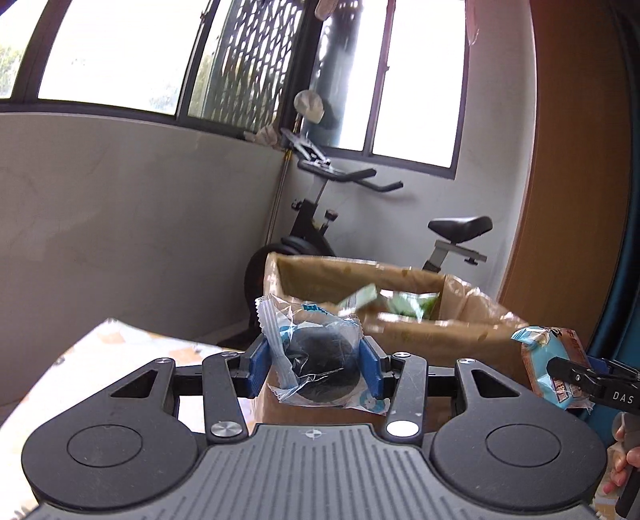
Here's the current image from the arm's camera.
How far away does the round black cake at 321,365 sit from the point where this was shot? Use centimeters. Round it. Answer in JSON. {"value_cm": 11}
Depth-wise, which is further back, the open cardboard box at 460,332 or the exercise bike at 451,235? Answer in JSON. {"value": "exercise bike"}
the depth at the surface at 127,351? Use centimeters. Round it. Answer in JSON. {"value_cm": 40}
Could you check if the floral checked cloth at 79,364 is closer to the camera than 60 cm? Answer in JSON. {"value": true}
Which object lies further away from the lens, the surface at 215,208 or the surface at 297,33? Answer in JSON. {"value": "surface at 297,33"}
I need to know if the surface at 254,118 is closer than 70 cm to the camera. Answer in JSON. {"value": false}
